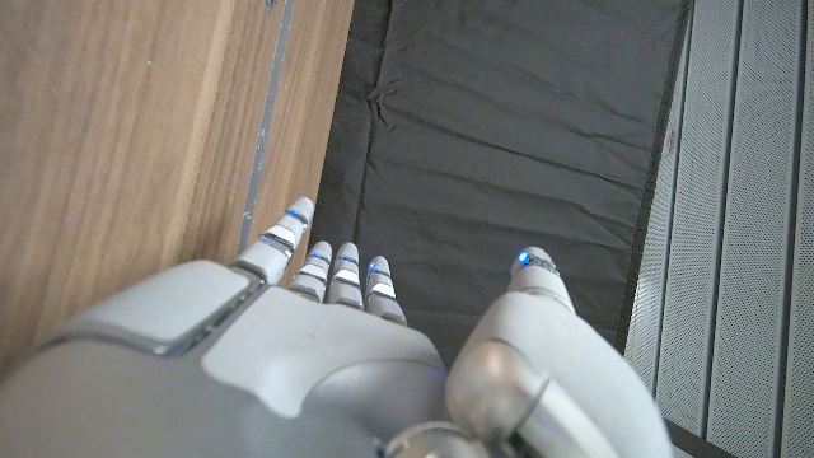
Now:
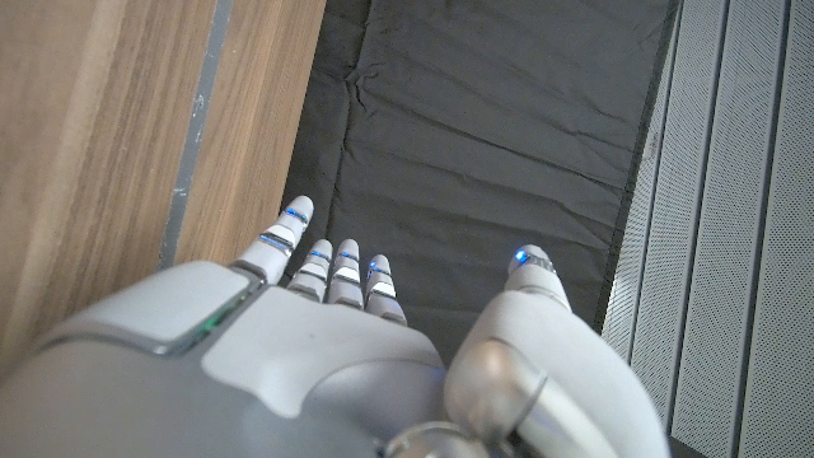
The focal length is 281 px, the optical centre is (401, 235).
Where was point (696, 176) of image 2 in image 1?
[718, 171]
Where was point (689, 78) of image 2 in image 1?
[707, 72]
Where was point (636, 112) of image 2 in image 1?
[653, 112]
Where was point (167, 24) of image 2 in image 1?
[244, 75]
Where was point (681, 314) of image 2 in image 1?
[710, 314]
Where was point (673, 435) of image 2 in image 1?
[708, 439]
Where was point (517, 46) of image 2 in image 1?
[529, 55]
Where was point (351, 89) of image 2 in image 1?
[372, 106]
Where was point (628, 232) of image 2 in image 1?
[650, 232]
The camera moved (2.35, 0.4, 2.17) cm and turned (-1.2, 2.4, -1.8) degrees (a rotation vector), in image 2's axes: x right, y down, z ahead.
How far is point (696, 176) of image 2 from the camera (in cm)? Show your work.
Match in image 1: (718, 171)
Lens distortion: small
With the camera's turn undone = (718, 171) rotated by (1.2, -2.4, 1.8) degrees = (696, 177)
Shift in y = 177 - 176 = 1 px, too small to triangulate
Depth ≈ 119.6 cm
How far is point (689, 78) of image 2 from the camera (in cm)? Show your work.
Match in image 1: (707, 72)
Lens distortion: small, but non-square pixels can throw off triangulation
Depth ≈ 128.1 cm
